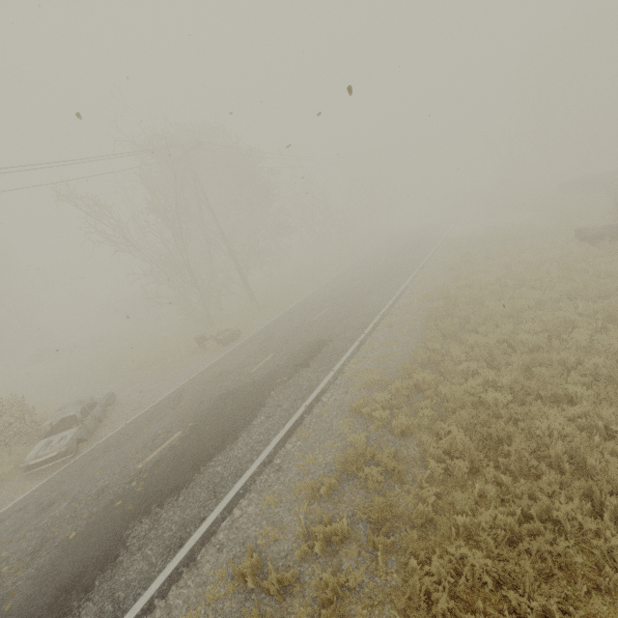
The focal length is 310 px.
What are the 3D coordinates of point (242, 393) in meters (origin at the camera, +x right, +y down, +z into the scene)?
(-2.41, 3.08, 11.27)

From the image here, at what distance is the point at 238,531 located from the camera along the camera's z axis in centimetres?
639

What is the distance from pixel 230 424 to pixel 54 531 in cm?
468

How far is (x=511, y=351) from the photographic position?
940cm

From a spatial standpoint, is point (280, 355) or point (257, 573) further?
point (280, 355)

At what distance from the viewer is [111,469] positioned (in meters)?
9.30

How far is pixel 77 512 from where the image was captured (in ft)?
26.2

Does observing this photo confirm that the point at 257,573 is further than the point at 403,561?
Yes

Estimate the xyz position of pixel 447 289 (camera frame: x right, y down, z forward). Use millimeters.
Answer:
(6394, -913, 14258)

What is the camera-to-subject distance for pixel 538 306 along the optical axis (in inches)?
444

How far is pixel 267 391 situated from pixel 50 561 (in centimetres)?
646

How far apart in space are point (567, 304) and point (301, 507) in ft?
35.3

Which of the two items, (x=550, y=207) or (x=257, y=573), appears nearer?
(x=257, y=573)

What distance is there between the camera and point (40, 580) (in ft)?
21.0

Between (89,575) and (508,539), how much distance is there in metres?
7.88

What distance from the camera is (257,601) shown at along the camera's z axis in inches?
201

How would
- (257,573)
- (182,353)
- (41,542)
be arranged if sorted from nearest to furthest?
1. (257,573)
2. (41,542)
3. (182,353)

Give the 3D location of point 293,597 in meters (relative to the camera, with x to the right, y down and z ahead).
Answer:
(-0.26, 4.66, 4.99)

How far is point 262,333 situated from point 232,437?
27.9 ft

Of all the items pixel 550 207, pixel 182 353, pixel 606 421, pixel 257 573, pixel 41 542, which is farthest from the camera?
pixel 550 207
